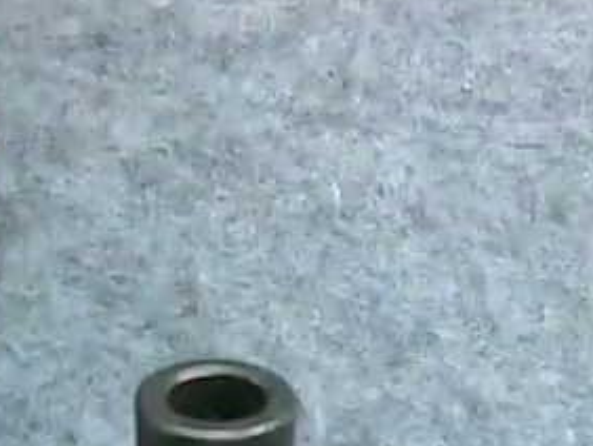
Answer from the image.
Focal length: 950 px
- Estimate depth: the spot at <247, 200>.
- 181 mm.
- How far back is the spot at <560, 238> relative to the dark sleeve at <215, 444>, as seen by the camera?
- 82 mm.
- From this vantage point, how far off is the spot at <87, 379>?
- 169 mm.
